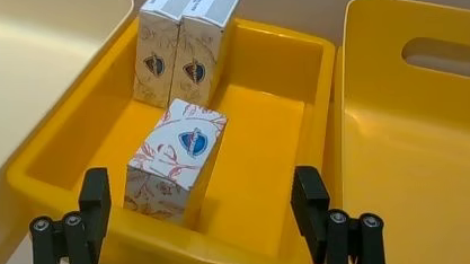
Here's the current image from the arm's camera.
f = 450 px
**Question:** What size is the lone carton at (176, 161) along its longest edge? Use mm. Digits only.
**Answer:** 69

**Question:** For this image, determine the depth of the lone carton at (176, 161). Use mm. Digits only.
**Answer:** 230

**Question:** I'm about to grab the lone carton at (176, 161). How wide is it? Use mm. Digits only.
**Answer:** 36

